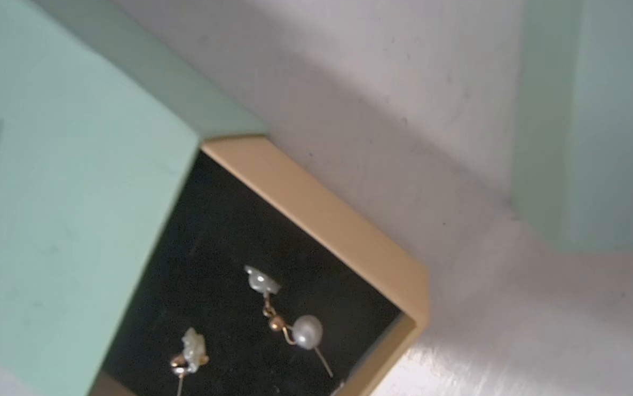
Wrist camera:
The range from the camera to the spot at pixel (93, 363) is 0.092 metres.
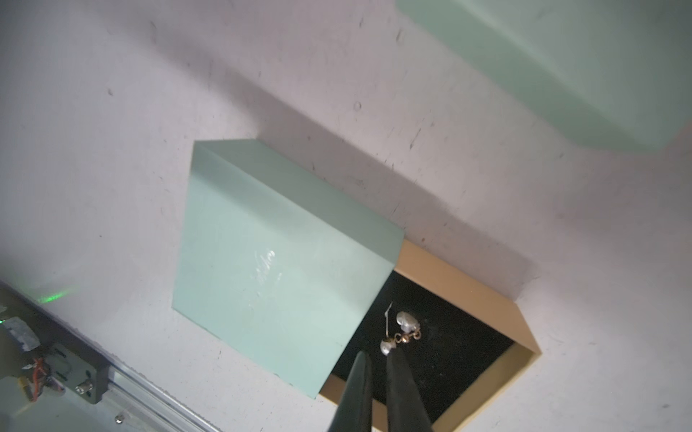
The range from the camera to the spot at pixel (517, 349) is 0.110 metres.
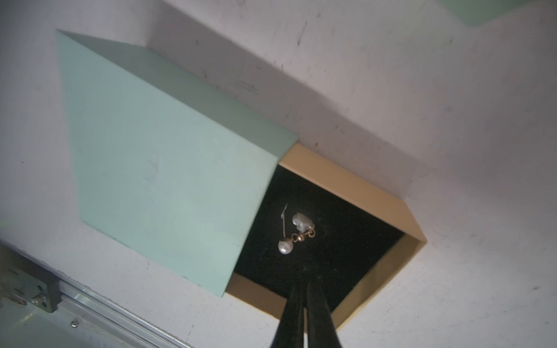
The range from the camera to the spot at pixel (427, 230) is 0.107 metres.
